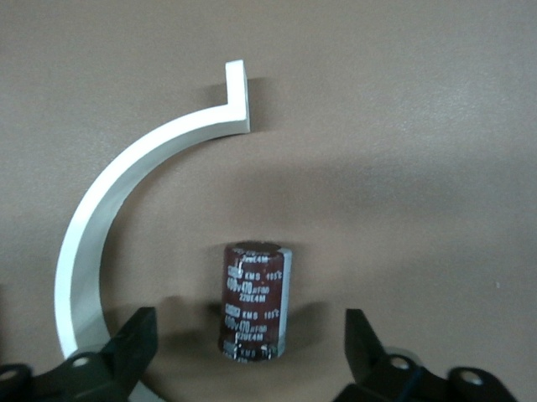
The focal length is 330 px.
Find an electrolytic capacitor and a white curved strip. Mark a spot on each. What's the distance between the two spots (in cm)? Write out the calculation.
Electrolytic capacitor: at (257, 301), depth ≈ 13.5 cm
White curved strip: at (108, 209), depth ≈ 14.3 cm
Difference across the image ≈ 7.6 cm
Depth difference = 14.3 − 13.5 = 0.8 cm
Total distance = √(difference across the image² + depth difference²) = √(7.6² + 0.8²) = 7.6 cm
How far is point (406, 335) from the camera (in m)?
0.167
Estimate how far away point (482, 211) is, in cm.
16.4
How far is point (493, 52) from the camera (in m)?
0.158
